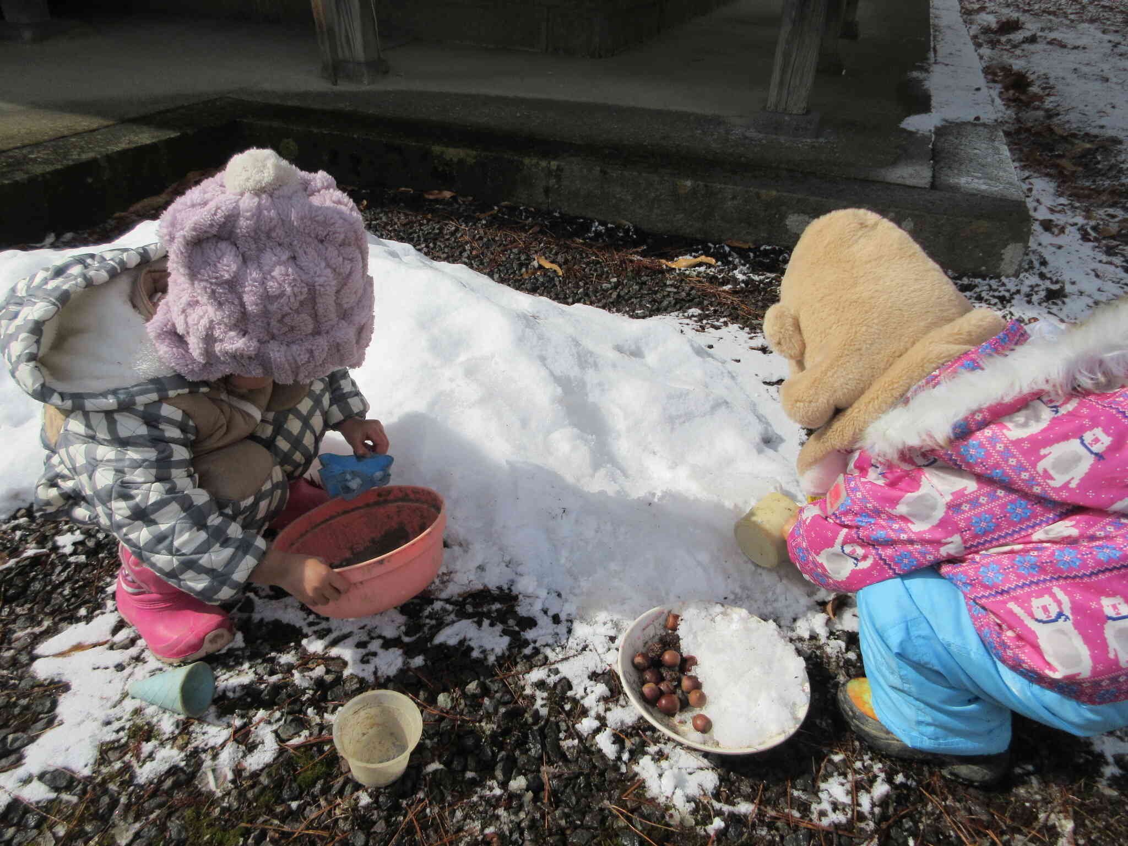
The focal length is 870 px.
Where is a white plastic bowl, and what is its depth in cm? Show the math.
Pixel: (686, 715)
Edge pixels: (621, 643), (796, 729)
Size in the image = sqrt((796 - 621)^2 + (729 - 643)^2) = 195 px
Physical size: about 21.5 cm
Distance = focal length * physical size / size in the image = 870 * 21.5 / 195 = 95.9 cm
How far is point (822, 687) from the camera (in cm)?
100.0
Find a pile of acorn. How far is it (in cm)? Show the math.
Pixel: (670, 676)
Edge pixels: (666, 615), (695, 730)
Size in the image = sqrt((695 - 666)^2 + (730 - 615)^2) = 119 px
Physical size: about 13.4 cm
Distance = focal length * physical size / size in the image = 870 * 13.4 / 119 = 98.0 cm
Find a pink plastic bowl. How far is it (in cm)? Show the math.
Pixel: (373, 532)
Edge pixels: (281, 551), (441, 532)
Size in the image = sqrt((441 - 281)^2 + (551 - 532)^2) = 161 px
Physical size: about 19.7 cm
Distance = focal length * physical size / size in the image = 870 * 19.7 / 161 = 106.5 cm
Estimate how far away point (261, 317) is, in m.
0.780
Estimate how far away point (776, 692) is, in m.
0.956
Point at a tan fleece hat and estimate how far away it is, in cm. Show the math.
Pixel: (861, 331)
Edge pixels: (804, 491), (899, 229)
Size in the image = sqrt((899 - 804)^2 + (491 - 229)^2) = 279 px
Physical size: about 26.7 cm
Distance = focal length * physical size / size in the image = 870 * 26.7 / 279 = 83.3 cm
